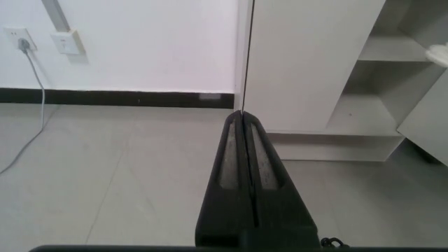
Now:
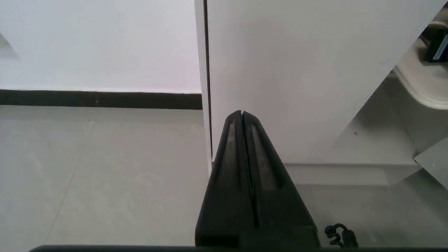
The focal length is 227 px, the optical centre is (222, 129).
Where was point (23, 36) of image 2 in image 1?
[98, 46]
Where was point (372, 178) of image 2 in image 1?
[366, 155]
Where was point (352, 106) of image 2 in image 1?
[342, 77]
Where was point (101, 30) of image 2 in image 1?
[157, 41]
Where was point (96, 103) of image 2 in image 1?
[139, 103]
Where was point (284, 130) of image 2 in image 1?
[297, 99]
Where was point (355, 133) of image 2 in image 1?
[350, 114]
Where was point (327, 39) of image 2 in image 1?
[323, 27]
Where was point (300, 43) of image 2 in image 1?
[308, 30]
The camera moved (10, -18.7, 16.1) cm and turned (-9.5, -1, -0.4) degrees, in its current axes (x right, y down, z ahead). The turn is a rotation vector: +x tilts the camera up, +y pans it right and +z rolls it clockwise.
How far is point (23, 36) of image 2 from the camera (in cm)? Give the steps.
Same point in image 1: (98, 46)
Lens distortion: small
Without the rotation = (98, 46) rotated by (9.5, 1, 0.4) degrees = (94, 0)
Shift in x = 94 - 23 = 71 px
Pixels from centre = 94 - 222 = -128 px
Depth = (focal length × move right - pixels from centre × move ahead) / shift = (227 × 10 - (-128) × 16.1) / 71 = (2270 - (-2060.8)) / 71 = 4330.8 / 71 = 61.0 cm
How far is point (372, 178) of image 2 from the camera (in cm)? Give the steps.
Same point in image 1: (366, 155)
Lens distortion: small
Without the rotation = (366, 155) rotated by (9.5, 1, 0.4) degrees = (371, 118)
Shift in y = 118 - 178 = -60 px
Pixels from centre = 118 - 129 = -11 px
Depth = (focal length × move down - pixels from centre × move ahead) / shift = (227 × (-18.7) - (-11) × 16.1) / (-60) = (-4244.9 - (-177.1)) / (-60) = -4067.8 / (-60) = 67.8 cm
